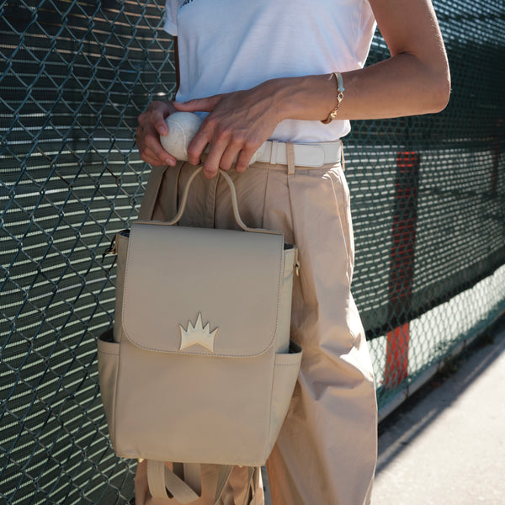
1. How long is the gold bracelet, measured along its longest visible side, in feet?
Around 0.2ft.
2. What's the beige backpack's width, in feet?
Around 0.9ft.
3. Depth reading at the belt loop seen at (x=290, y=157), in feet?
Around 4.1ft.
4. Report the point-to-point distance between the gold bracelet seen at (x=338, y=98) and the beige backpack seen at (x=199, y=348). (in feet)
Around 1.2ft.
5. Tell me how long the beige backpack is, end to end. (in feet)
Around 1.5ft.
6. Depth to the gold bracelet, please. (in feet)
Around 4.0ft.
